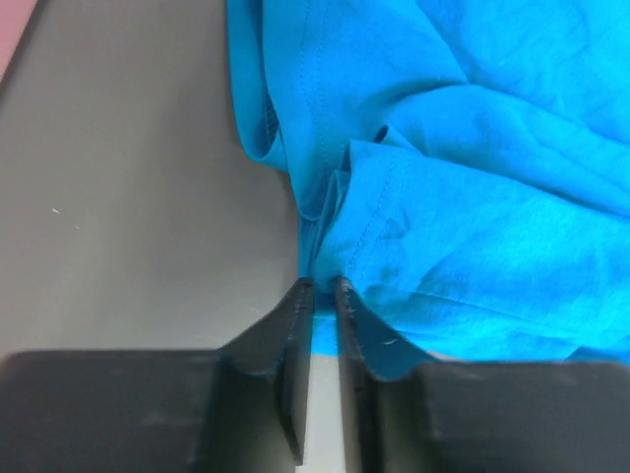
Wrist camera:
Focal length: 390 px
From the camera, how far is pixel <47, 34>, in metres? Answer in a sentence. I'd say 0.123 m.
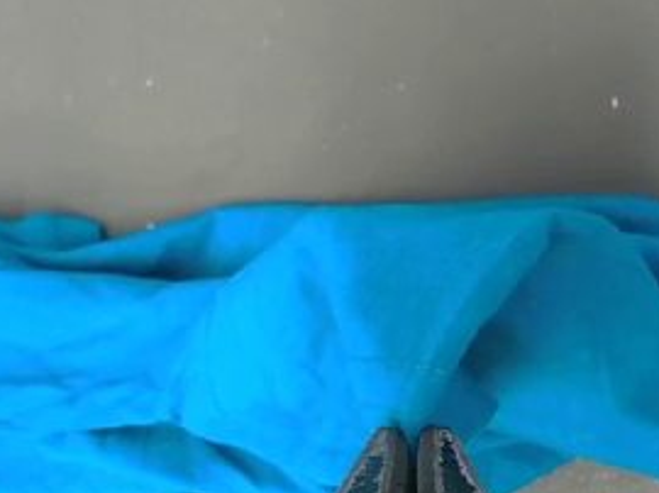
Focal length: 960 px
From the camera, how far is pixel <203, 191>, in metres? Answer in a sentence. I'd say 0.341 m.
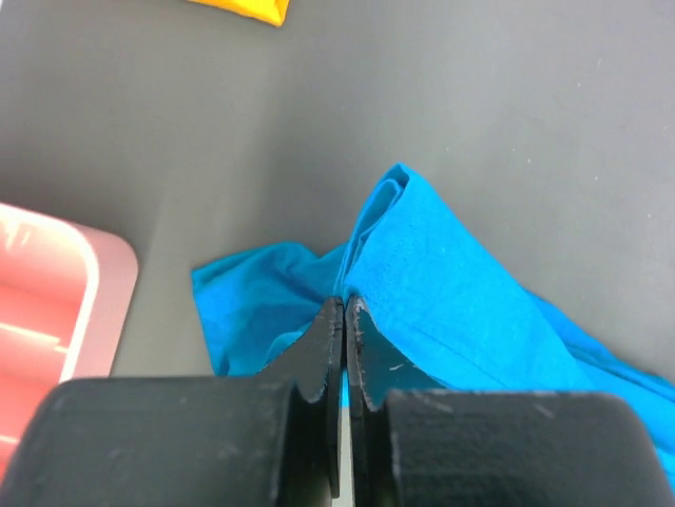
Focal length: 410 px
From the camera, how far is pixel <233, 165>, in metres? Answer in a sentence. I'd say 0.293 m.
